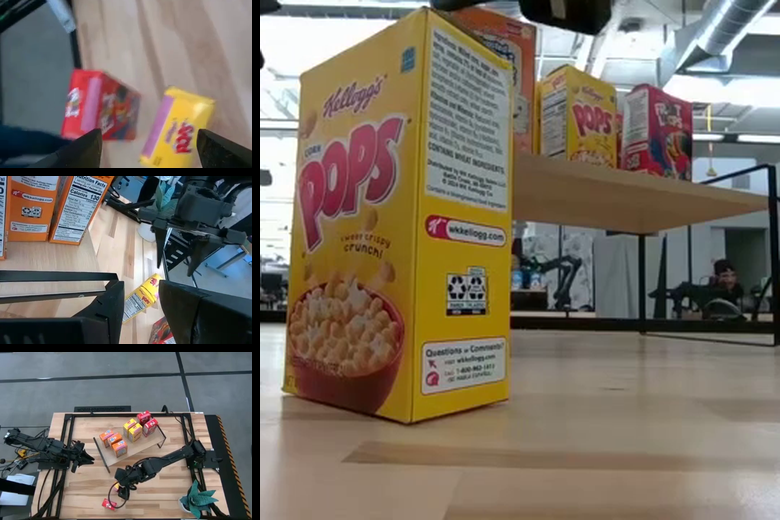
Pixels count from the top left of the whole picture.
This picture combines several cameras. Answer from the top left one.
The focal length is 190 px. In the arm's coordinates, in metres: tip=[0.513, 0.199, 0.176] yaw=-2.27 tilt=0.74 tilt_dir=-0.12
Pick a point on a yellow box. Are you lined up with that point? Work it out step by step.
Yellow box: at (178, 136)
Spot straight below the gripper: (167, 140)
Offset right in the picture: about 0.009 m
Offset up in the picture: about 0.002 m
Picture right, in the arm's axes = (cos(yaw), sin(yaw)) = (cos(-2.27), sin(-2.27)) = (-0.644, -0.765)
Picture up, in the arm's axes = (-sin(yaw), cos(yaw)) = (0.765, -0.644)
Move = offset right * picture right + offset up * picture up = 0.009 * (-0.644, -0.765) + 0.002 * (0.765, -0.644) = (-0.004, -0.008) m
New position = tip + move = (0.513, 0.199) + (-0.004, -0.008) = (0.509, 0.191) m
Length of the move = sqrt((-0.004)^2 + (-0.008)^2) = 0.009 m
Lined up (within 0.02 m)? 0.009 < 0.02, so yes
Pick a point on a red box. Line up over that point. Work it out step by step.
Red box: at (99, 112)
Spot straight below the gripper: (167, 140)
Offset right in the picture: about -0.080 m
Offset up in the picture: about 0.031 m
Picture right, in the arm's axes = (cos(yaw), sin(yaw)) = (cos(-2.27), sin(-2.27)) = (-0.644, -0.765)
Picture up, in the arm's axes = (-sin(yaw), cos(yaw)) = (0.765, -0.644)
Move = offset right * picture right + offset up * picture up = -0.080 * (-0.644, -0.765) + 0.031 * (0.765, -0.644) = (0.075, 0.041) m
New position = tip + move = (0.513, 0.199) + (0.075, 0.041) = (0.588, 0.240) m
Length of the move = sqrt(0.075^2 + 0.041^2) = 0.085 m
Lined up before moving (within 0.02 m)? 0.085 >= 0.02, so no
